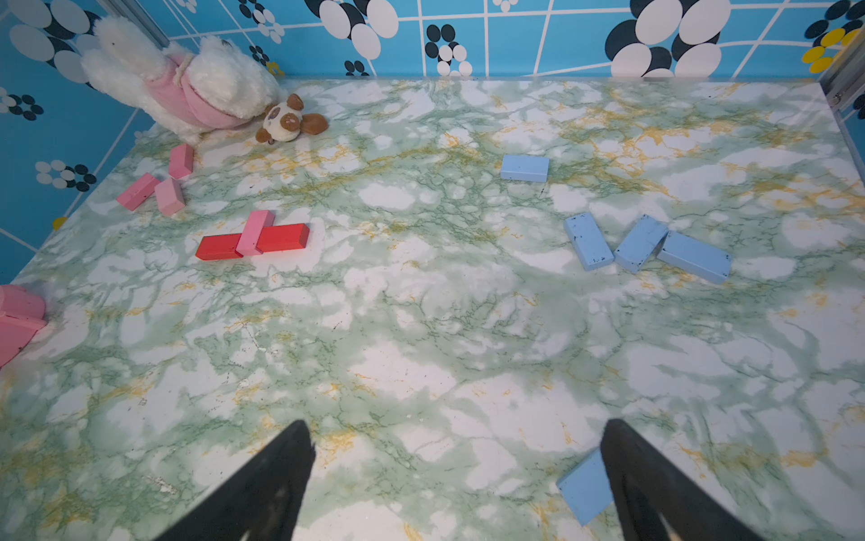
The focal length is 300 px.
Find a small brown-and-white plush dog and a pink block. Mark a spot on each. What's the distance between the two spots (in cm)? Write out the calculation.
Small brown-and-white plush dog: at (284, 121), depth ≈ 47.9 cm
Pink block: at (259, 220), depth ≈ 41.7 cm
Offset across the image ≈ 15.6 cm
Depth offset = 47.9 - 41.7 = 6.2 cm
Total distance = √(offset across the image² + depth offset²) = √(15.6² + 6.2²) = 16.8 cm
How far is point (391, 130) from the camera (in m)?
0.486
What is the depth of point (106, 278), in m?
0.417
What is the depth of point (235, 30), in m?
0.590
